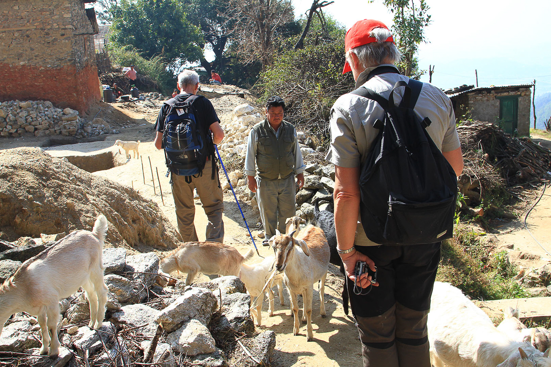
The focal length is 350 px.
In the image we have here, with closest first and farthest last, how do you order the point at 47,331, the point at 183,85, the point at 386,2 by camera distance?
the point at 47,331, the point at 183,85, the point at 386,2

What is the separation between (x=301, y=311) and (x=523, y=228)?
8950 millimetres

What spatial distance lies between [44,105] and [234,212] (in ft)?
41.3

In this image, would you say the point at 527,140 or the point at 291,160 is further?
the point at 527,140

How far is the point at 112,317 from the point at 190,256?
1185 millimetres

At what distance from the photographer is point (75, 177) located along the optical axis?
17.2 feet

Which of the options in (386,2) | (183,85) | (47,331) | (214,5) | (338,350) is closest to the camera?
(47,331)

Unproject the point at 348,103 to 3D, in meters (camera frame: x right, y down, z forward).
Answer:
(0.38, -0.42, 1.83)

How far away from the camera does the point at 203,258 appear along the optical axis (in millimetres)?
4074

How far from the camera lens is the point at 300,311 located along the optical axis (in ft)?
14.0

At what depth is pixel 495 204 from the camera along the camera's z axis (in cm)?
1082

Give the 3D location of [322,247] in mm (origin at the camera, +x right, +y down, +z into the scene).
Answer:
(583, 799, 4316)

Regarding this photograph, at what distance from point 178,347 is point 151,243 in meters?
3.24

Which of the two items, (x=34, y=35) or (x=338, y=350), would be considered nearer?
(x=338, y=350)

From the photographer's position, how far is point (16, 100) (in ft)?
50.5

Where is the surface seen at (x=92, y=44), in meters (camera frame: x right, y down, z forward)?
(-9.41, -7.13, 17.83)

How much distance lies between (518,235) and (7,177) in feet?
37.9

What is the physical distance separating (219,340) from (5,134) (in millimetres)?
16035

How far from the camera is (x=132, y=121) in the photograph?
59.4ft

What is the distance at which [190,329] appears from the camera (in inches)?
108

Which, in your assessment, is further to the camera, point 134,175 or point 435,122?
point 134,175

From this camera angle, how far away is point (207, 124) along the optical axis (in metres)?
4.41

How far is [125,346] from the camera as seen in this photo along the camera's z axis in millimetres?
2670
